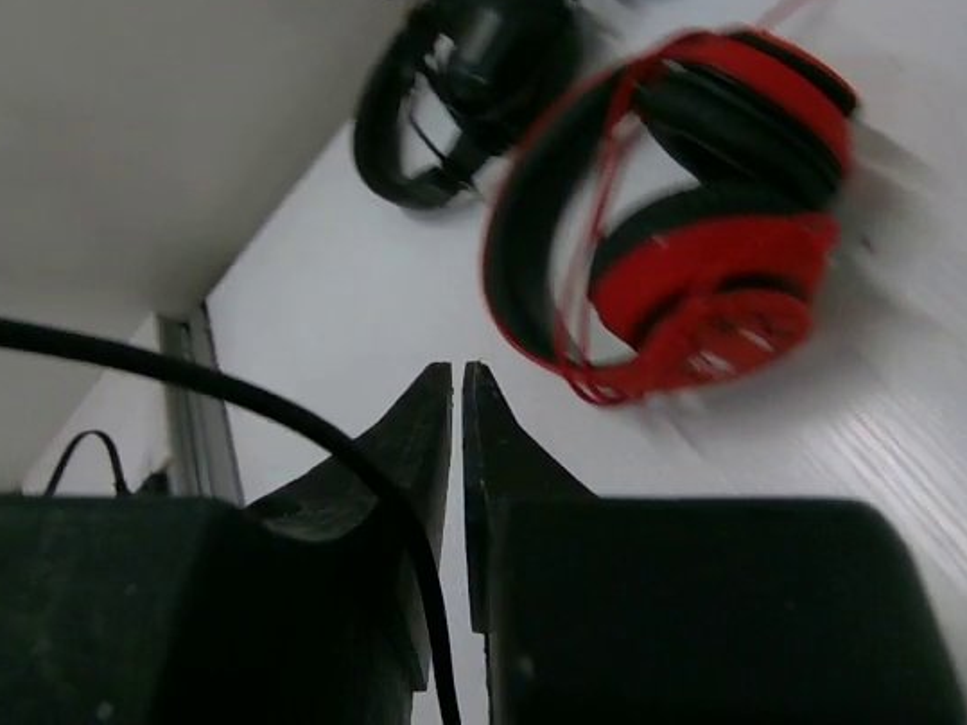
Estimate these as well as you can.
the headphones seen at x=705, y=280 side relative to gripper (left/right) = right
fingers to the headphones seen at x=705, y=280 forward along the tool axis (cm) = 7.3
